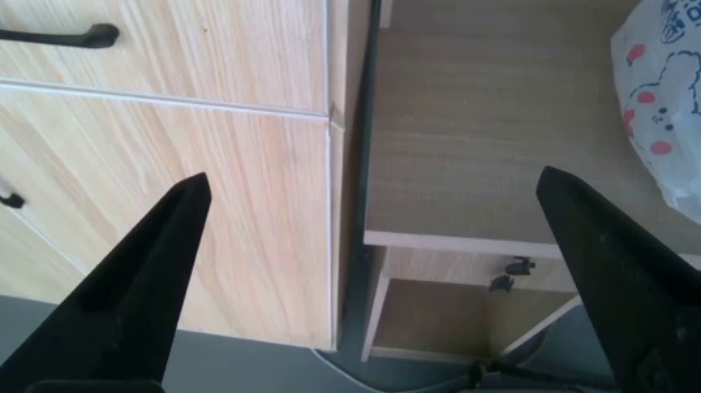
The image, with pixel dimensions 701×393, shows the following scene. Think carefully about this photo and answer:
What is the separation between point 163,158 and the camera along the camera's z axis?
434 millimetres

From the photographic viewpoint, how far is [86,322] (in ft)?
0.254

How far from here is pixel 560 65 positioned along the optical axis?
1.927 feet

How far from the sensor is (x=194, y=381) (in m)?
0.999

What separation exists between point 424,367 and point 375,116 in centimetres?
74.9

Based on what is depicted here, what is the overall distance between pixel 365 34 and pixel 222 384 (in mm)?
870

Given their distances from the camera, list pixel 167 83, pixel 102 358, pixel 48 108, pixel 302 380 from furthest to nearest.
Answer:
pixel 302 380
pixel 48 108
pixel 167 83
pixel 102 358

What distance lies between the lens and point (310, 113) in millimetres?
359

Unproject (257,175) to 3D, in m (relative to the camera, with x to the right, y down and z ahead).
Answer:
(-0.096, -0.021, 0.438)

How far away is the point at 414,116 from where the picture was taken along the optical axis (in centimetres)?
51.8

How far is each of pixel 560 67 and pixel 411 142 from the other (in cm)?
25.5

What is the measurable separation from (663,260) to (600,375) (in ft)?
3.819

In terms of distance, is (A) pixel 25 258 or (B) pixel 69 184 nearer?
(B) pixel 69 184

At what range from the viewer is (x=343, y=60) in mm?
330

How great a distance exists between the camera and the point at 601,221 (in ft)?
0.356

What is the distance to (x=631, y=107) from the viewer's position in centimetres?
47.3

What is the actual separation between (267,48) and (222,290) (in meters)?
0.548

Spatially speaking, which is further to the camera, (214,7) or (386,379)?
(386,379)

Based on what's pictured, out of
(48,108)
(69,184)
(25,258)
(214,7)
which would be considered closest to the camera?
(214,7)

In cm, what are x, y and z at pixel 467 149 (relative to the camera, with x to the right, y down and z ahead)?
(13.1, -5.3, 49.4)

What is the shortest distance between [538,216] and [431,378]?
71.8 cm

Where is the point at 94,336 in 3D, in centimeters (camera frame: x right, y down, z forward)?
(-4.7, 2.6, 7.6)

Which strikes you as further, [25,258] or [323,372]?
[323,372]
